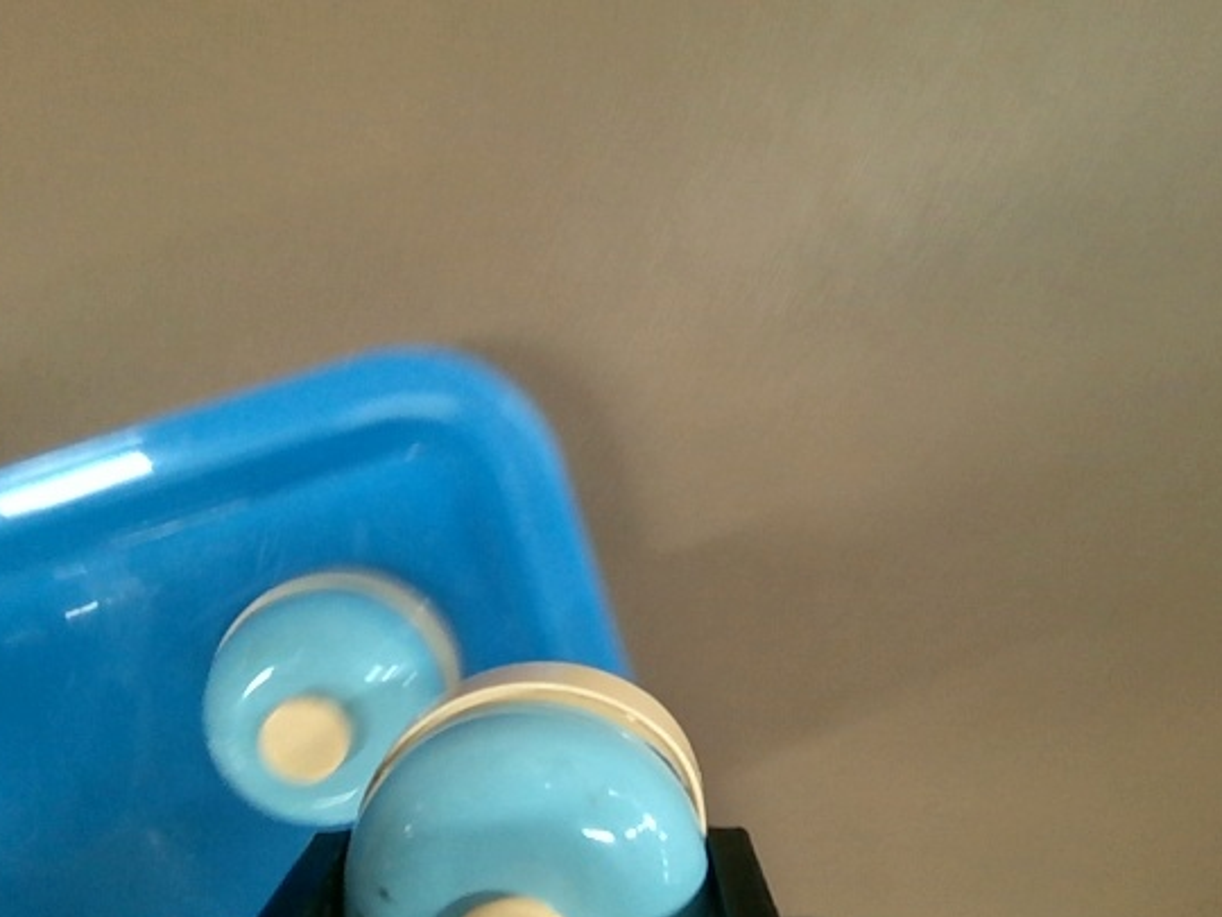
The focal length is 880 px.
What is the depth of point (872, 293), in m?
0.23
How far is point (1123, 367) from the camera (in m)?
0.24
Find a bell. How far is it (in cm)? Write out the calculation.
Location: (521, 893)
Edge pixels: (347, 873), (707, 873)
Size in the image = 707 − 347 = 360 px
Actual size ≈ 5.4 cm
Depth = focal length × actual size / size in the image = 880 × 5.4 / 360 = 13.2 cm
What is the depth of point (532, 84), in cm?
21.9
